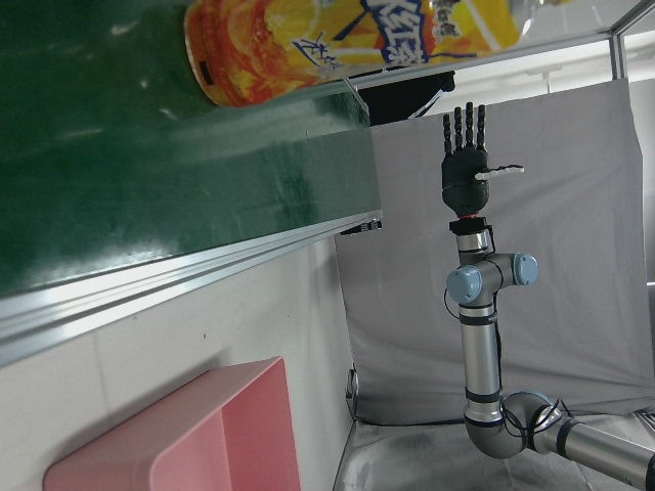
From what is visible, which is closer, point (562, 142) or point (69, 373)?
point (69, 373)

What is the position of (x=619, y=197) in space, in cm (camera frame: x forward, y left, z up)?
(139.2, -85.8, 14.0)

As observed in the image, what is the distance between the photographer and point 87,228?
164 millimetres

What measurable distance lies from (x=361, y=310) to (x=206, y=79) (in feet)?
4.555

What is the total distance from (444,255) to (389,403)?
53.1 cm

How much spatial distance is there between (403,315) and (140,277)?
1434mm

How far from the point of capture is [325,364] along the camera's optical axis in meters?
1.279

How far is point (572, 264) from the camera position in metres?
1.439

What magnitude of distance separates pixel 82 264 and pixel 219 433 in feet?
1.826

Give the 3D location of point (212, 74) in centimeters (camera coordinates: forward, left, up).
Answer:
(26.9, 6.6, 9.7)

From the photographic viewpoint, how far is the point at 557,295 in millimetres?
1458

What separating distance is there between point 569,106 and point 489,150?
253mm

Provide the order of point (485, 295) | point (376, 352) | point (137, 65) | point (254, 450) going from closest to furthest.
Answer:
1. point (137, 65)
2. point (254, 450)
3. point (485, 295)
4. point (376, 352)

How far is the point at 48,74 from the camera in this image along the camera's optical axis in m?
0.155

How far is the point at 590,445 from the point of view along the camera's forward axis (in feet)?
3.371

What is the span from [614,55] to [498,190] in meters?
0.497

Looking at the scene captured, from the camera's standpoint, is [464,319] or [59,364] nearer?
[59,364]

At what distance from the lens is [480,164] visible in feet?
3.748

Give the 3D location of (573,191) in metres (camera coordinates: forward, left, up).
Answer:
(1.419, -0.735, 0.161)

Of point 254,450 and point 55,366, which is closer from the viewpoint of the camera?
point 55,366

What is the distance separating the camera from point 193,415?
0.444 meters

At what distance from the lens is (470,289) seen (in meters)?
1.013

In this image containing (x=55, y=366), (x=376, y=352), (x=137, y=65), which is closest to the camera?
(x=137, y=65)
